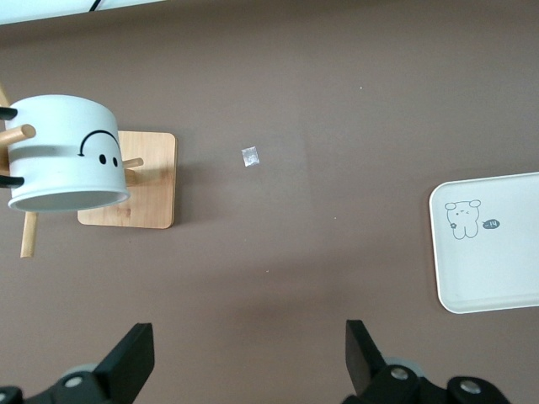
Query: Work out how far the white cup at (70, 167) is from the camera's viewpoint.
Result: 0.265 m
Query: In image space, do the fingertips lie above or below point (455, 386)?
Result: above
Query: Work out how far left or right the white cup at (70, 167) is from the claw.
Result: left by 0.155 m
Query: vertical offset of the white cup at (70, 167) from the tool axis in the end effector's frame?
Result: up by 0.084 m
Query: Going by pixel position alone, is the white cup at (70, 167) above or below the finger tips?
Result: above
